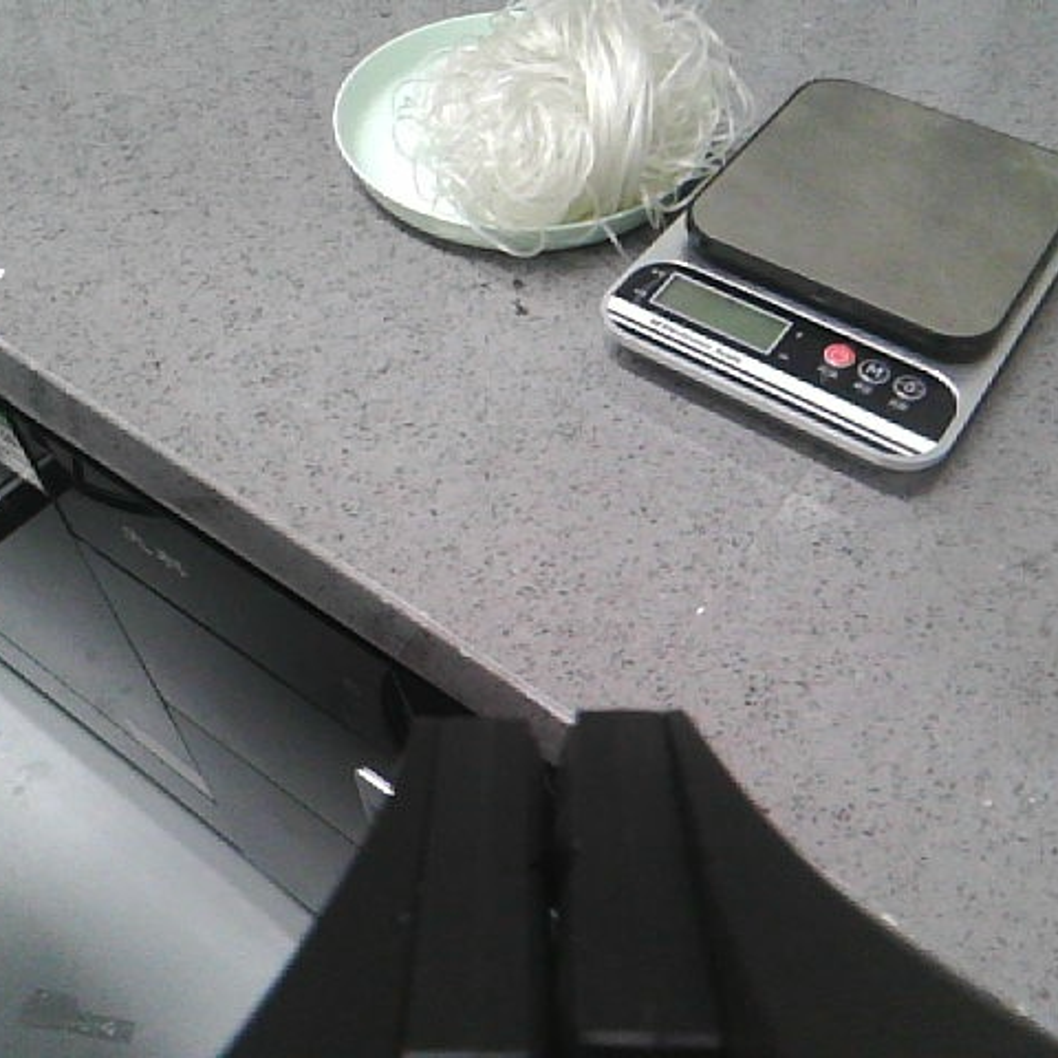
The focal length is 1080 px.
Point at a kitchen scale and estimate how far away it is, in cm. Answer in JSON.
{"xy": [849, 285], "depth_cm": 43.0}
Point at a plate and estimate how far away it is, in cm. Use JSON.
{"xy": [364, 111], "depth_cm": 54.0}
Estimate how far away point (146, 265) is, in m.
0.483
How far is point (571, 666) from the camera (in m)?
0.363
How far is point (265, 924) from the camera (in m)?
1.164
